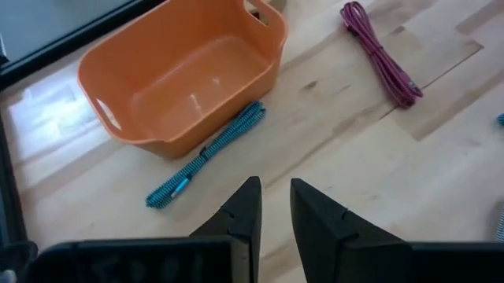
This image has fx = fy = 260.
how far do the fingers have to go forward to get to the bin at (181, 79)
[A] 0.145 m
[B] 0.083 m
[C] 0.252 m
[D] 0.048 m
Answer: C
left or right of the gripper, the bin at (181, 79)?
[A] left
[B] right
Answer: A
